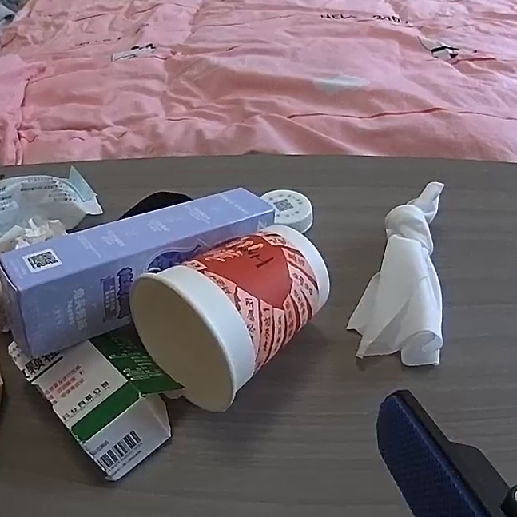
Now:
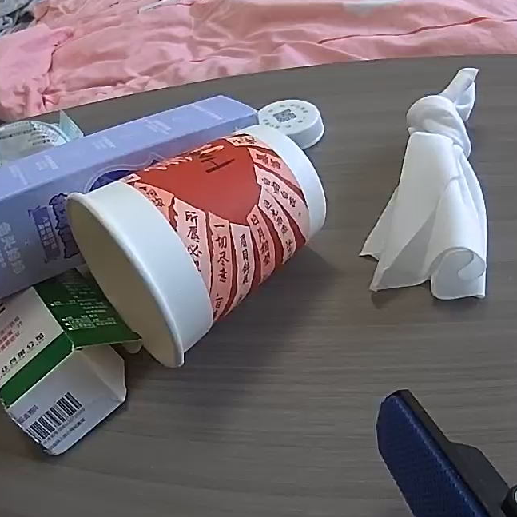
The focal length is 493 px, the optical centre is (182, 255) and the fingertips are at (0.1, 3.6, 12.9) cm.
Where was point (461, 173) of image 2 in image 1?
[428, 271]
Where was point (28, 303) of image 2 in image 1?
[86, 354]
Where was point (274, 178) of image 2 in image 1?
[300, 273]
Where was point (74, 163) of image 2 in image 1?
[138, 242]
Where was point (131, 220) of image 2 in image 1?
[209, 303]
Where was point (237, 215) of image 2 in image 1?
[277, 301]
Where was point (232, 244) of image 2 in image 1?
[273, 323]
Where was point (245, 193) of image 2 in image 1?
[282, 285]
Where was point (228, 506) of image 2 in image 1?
[263, 514]
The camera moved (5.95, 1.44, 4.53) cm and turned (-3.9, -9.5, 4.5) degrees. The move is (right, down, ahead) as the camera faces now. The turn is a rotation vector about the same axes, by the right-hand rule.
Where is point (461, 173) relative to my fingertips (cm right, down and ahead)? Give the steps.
In image 1: (428, 271)
Lens distortion: significant, but it mostly cancels in the depth
With the camera's turn undone = (428, 271) rotated by (3.9, 9.5, -4.5) degrees = (540, 212)
Shift in x = 540 - 461 = 79 px
Pixels from centre = 540 - 182 = 358 px
Depth = (focal length * move right - pixels from centre * move ahead) / shift = (493 * 5.95 - 358 * 4.53) / 79 = (2933.35 - 1621.74) / 79 = 1311.61 / 79 = 16.6 cm
Right of the camera ~ 10.8 cm
Down from the camera ~ -3.2 cm
From the fingertips = (right, down, depth) - fingertips = (10.8, -3.2, 16.6) - (0.1, 3.6, 12.9) = (10.7, -6.8, 3.7) cm
Between the fingers? no
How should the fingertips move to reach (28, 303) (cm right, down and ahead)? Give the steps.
In image 1: (86, 354)
Lens distortion: small
With the camera's turn undone = (86, 354) rotated by (3.9, 9.5, -4.5) degrees = (176, 322)
Shift in x = 176 - 28 = 148 px
Pixels from centre = 176 - 182 = -6 px
Depth = (focal length * move right - pixels from centre * move ahead) / shift = (493 * 5.95 - (-6) * 4.53) / 148 = (2933.35 - (-27.18)) / 148 = 2960.53 / 148 = 20.0 cm
Right of the camera ~ -6.5 cm
Down from the camera ~ 2.0 cm
From the fingertips = (right, down, depth) - fingertips = (-6.5, 2.0, 20.0) - (0.1, 3.6, 12.9) = (-6.6, -1.6, 7.1) cm
Between the fingers? no
